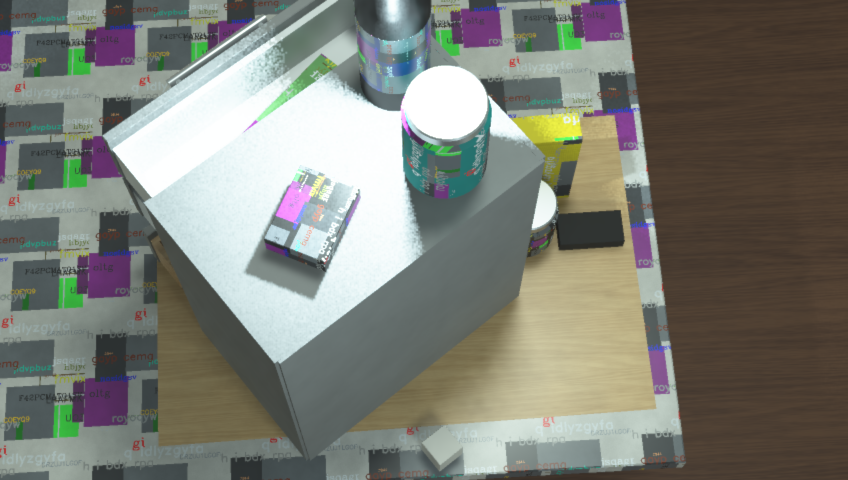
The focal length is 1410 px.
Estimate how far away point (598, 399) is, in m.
1.831
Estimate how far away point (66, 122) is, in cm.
198.0
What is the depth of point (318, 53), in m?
1.654
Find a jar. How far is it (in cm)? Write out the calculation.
Pixel: (445, 132)
Edges: (402, 132), (489, 132)
Apparent size = 489 − 402 = 87 px
Actual size ≈ 8.5 cm
Distance = focal length × actual size / apparent size = 1410 × 8.5 / 87 = 137.8 cm
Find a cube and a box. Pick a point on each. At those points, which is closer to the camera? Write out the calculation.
Cube: at (441, 448), depth ≈ 176.9 cm
Box: at (312, 218), depth ≈ 143.5 cm
Comparison: 143.5 < 176.9
Closer: box
